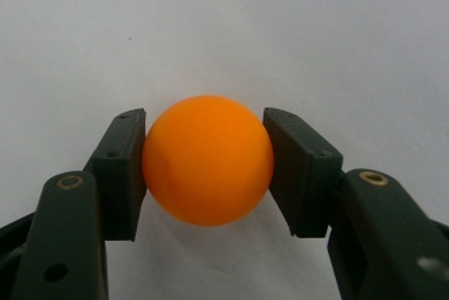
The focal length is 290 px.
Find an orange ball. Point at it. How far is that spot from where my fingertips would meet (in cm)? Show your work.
Where the fingertips would meet: pixel (206, 155), depth ≈ 11.2 cm
Orange ball: pixel (206, 148), depth ≈ 8.5 cm
Ahead = object depth - fingertip depth = 8.5 - 11.2 = -2.7 cm
Right of the fingertips ≈ -0.2 cm
Down from the fingertips ≈ -0.4 cm
Total distance = √(ahead² + right² + down²) = √((-2.7)² + (-0.2)² + (-0.4)²) = 2.7 cm
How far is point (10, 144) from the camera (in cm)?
12.2
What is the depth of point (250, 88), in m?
0.122
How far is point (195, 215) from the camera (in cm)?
8.8
